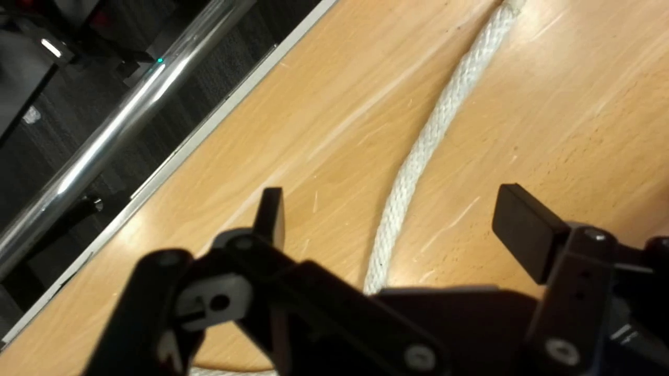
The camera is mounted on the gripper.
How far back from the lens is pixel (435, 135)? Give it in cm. approx. 29.7 cm
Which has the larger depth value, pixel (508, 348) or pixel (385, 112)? pixel (385, 112)
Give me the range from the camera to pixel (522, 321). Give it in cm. approx. 8.4 cm
